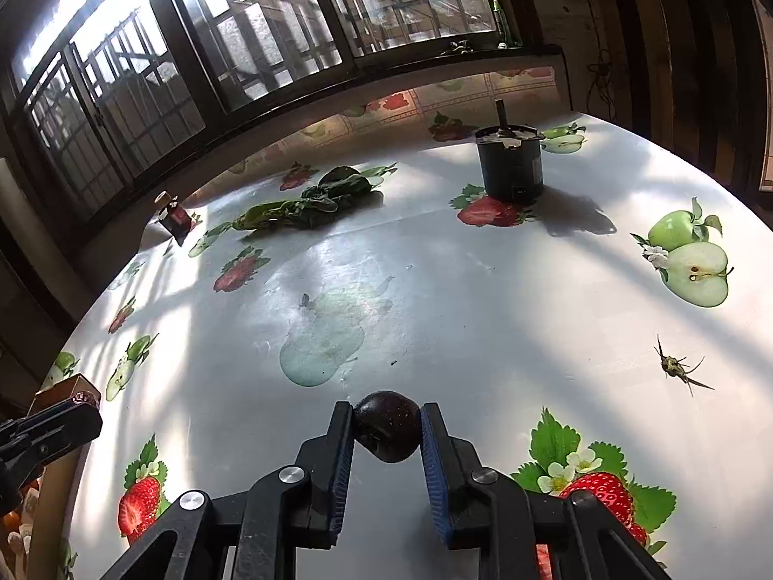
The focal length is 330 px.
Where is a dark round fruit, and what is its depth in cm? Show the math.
Position in the image: (388, 425)
Opposite edges: (387, 390), (387, 463)
Apparent size = 463 − 390 = 73 px
True size ≈ 2.7 cm
Depth = focal length × true size / apparent size = 330 × 2.7 / 73 = 12.2 cm
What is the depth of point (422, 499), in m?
0.128
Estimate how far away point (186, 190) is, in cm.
119.2
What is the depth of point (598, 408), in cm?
12.6
